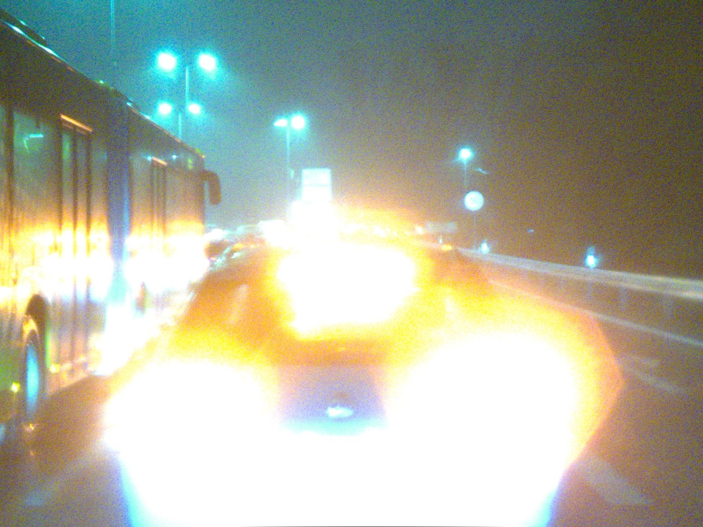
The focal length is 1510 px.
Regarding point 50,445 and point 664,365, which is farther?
point 664,365

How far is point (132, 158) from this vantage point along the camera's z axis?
48.2 feet

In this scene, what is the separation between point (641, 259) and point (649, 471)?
3916 cm

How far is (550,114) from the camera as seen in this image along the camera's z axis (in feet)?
256

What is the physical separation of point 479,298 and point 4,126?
4403mm

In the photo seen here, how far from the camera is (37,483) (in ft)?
30.1

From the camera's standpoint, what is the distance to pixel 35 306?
994cm

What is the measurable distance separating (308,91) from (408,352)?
1028 millimetres

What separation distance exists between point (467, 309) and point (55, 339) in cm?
578

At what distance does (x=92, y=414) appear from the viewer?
12675mm

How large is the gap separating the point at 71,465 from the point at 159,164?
7160 mm

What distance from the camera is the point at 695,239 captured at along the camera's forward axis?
1570 inches

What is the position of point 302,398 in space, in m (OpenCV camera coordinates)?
(-0.18, 0.48, 5.43)

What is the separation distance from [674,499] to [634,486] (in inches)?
16.8

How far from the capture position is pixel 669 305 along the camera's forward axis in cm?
2958

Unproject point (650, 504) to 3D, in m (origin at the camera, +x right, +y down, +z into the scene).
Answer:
(1.71, 1.37, 8.60)

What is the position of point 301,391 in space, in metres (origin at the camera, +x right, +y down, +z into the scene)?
(-0.18, 0.46, 5.43)

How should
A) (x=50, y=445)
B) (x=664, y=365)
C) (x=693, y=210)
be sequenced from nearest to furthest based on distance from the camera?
(x=50, y=445) → (x=664, y=365) → (x=693, y=210)

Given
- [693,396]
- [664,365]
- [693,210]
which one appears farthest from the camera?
[693,210]

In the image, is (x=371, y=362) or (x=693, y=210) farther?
(x=693, y=210)

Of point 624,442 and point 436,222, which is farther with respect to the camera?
point 624,442

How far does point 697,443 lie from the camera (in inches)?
440

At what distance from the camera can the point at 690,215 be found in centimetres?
4623
